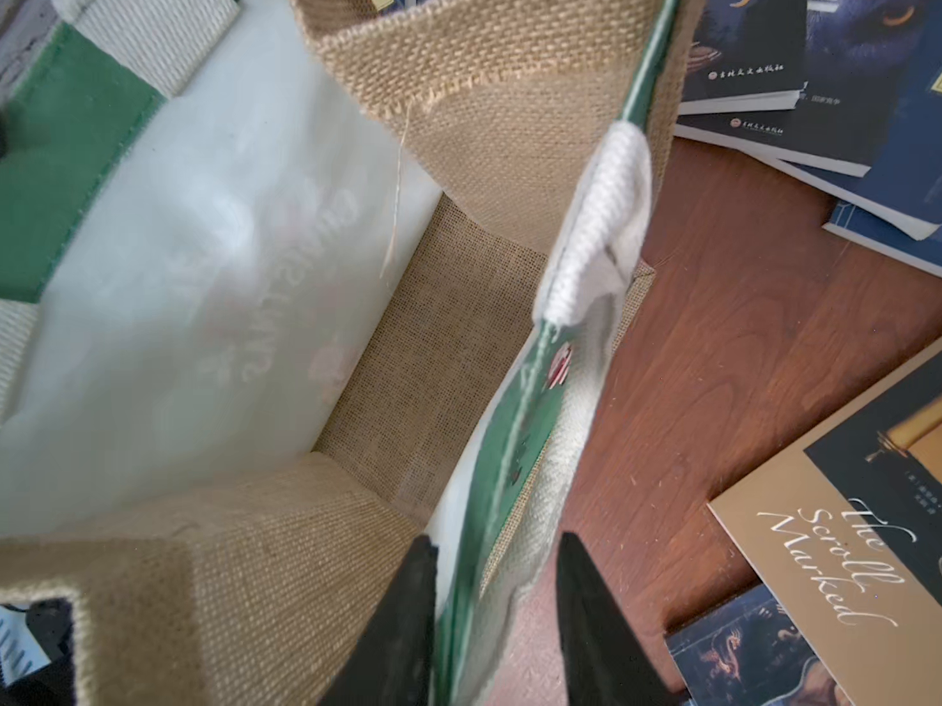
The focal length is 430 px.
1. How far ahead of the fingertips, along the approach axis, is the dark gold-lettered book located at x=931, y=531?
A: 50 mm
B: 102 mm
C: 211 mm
B
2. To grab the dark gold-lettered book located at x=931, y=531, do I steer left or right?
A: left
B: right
B
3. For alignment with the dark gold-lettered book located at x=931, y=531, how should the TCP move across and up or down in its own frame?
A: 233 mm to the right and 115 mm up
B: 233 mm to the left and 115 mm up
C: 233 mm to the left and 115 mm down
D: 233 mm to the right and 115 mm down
D
